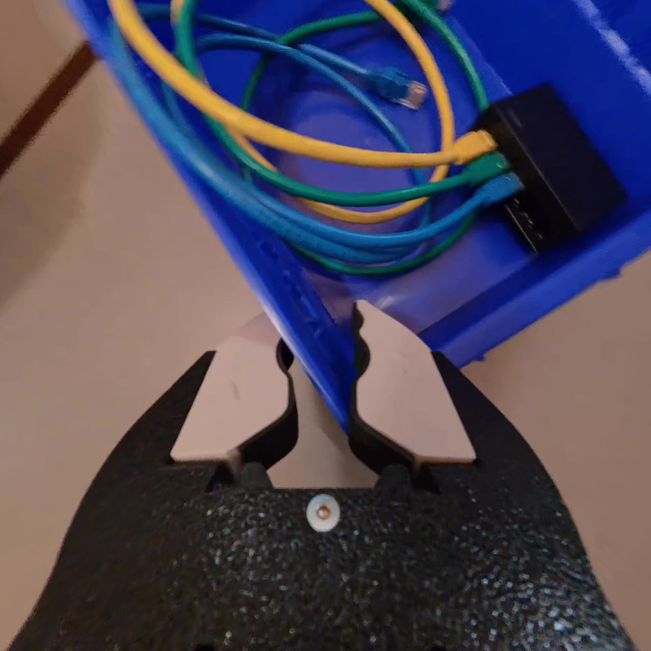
- What depth would a depth sensor at the camera report for pixel (384, 114)?
- 181 mm from the camera.
- From the camera's point of view, is the loose blue plug at (398, 91) or pixel (520, 151) farther away?
- The loose blue plug at (398, 91) is further.
- How far away from the viewer does pixel (389, 173) sit?
- 189 mm, roughly.
- What distance separates pixel (291, 14) from the camera?
- Pixel (291, 14) sits about 196 mm away.
